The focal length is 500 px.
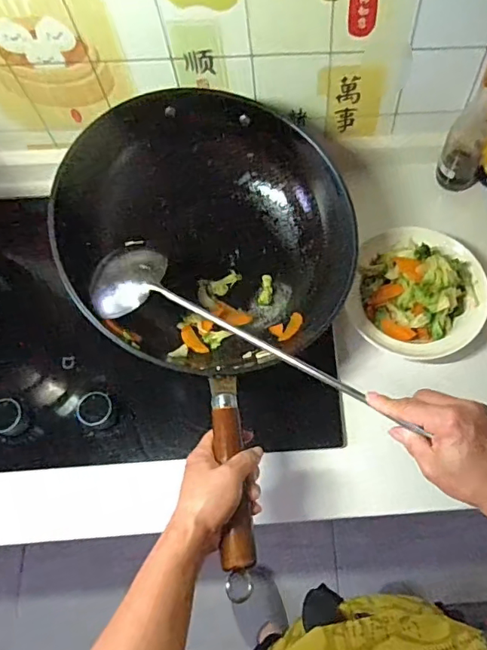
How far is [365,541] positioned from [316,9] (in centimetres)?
109.9

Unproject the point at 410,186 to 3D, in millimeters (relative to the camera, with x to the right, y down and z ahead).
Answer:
(265, -215, 766)

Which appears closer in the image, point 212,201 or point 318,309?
point 318,309

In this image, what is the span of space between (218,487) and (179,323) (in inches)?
9.23

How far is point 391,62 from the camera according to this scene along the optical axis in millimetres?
635

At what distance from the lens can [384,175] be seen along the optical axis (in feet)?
2.511

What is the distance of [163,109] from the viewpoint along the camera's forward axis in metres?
0.612

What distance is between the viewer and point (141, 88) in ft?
2.250

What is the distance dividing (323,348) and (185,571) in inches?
13.23

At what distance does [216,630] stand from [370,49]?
3.902 feet

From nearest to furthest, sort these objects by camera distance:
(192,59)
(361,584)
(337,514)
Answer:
(337,514) < (192,59) < (361,584)

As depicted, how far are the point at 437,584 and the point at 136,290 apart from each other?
3.454 feet

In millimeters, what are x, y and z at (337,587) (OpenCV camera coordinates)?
(232, 644, 1157)

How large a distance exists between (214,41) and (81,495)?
108.6 cm

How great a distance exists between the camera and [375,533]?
1176 millimetres

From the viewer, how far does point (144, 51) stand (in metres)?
0.640

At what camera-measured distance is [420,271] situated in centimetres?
62.8

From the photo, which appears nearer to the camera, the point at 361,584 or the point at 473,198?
the point at 473,198

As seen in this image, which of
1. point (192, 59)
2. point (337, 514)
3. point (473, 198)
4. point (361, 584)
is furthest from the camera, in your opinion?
point (361, 584)

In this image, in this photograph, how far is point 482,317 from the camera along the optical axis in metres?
0.608

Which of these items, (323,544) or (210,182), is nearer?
(210,182)

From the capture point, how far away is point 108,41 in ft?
2.068

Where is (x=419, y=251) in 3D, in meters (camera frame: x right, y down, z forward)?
(0.233, -0.095, 0.634)
